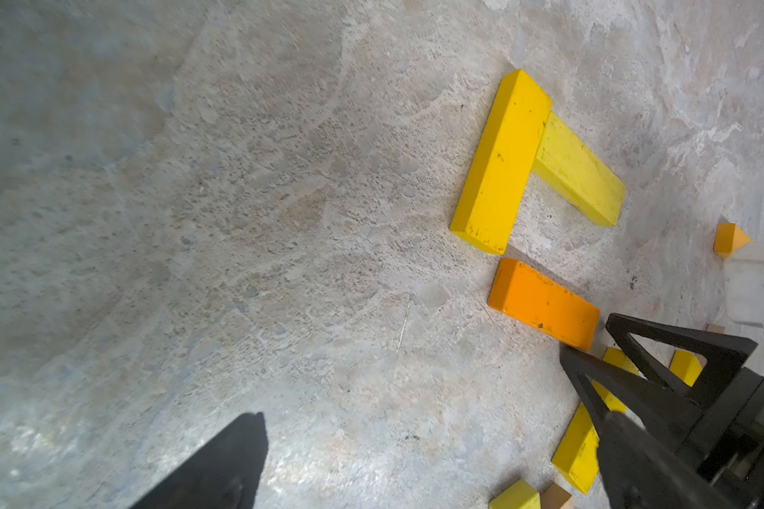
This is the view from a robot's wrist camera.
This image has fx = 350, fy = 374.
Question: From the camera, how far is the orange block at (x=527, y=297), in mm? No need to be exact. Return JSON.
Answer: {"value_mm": 190}

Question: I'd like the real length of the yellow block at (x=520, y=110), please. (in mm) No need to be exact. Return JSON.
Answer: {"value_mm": 89}

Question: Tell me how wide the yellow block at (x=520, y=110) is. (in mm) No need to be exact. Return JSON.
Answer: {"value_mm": 32}

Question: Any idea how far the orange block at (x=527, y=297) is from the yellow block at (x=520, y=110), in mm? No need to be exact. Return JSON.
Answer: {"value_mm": 93}

